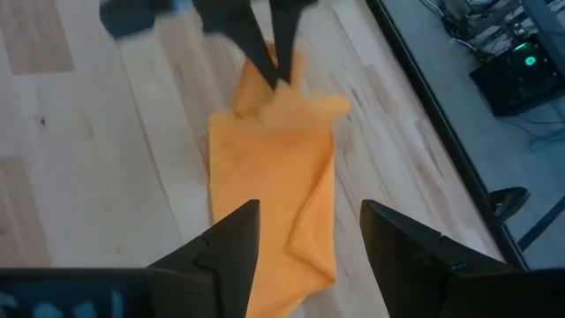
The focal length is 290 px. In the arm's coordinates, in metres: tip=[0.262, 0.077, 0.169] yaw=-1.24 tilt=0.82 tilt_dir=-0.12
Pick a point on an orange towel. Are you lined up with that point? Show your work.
Orange towel: at (271, 137)
Where the gripper would land if lowered vertically: (210, 243)
Gap right in the picture ≈ 0.058 m
Gap up in the picture ≈ 0.120 m
Picture right, in the arm's axes = (cos(yaw), sin(yaw)) = (cos(-1.24), sin(-1.24)) = (0.325, -0.946)
Picture up, in the arm's axes = (-sin(yaw), cos(yaw)) = (0.946, 0.325)
Move = gap right * picture right + gap up * picture up = 0.058 * (0.325, -0.946) + 0.120 * (0.946, 0.325) = (0.132, -0.016) m
Target = tip + move = (0.262, 0.077) + (0.132, -0.016) = (0.394, 0.061) m
Distance to move = sqrt(0.132^2 + (-0.016)^2) = 0.133 m
Lined up (within 0.02 m)? 0.133 >= 0.02, so no
